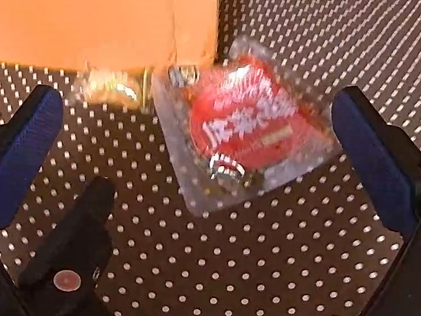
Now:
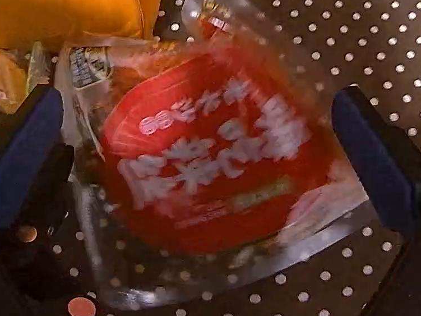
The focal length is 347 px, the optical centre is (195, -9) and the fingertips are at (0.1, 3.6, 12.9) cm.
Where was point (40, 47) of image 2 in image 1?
[149, 67]
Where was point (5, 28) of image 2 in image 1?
[124, 57]
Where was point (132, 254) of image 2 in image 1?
[216, 172]
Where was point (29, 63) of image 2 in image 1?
[140, 79]
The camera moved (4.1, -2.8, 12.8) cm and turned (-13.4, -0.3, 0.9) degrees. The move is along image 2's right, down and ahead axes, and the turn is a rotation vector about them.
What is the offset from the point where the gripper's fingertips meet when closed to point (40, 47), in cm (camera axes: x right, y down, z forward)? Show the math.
In image 1: (149, 67)
Lens distortion: too large to triangulate
Depth by eye ≈ 15.9 cm
Right of the camera ≈ -7.7 cm
Down from the camera ≈ 2.8 cm
Offset = (right, down, depth) − fingertips = (-7.7, 2.8, 15.9) − (0.1, 3.6, 12.9) = (-7.8, -0.8, 3.0) cm
Between the fingers? no
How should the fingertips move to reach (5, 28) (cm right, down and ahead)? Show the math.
In image 1: (124, 57)
Lens distortion: too large to triangulate
Depth by eye ≈ 15.3 cm
Right of the camera ≈ -9.4 cm
Down from the camera ≈ 1.8 cm
Offset = (right, down, depth) − fingertips = (-9.4, 1.8, 15.3) − (0.1, 3.6, 12.9) = (-9.5, -1.8, 2.4) cm
Between the fingers? no
